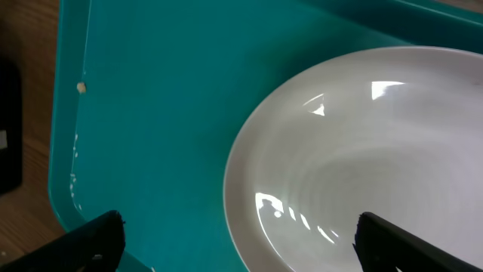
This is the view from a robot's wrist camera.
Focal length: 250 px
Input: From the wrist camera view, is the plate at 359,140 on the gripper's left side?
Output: No
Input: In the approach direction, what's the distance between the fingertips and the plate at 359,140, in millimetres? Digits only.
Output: 63
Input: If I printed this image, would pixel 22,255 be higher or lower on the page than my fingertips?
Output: Lower
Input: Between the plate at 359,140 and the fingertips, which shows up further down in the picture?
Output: The fingertips
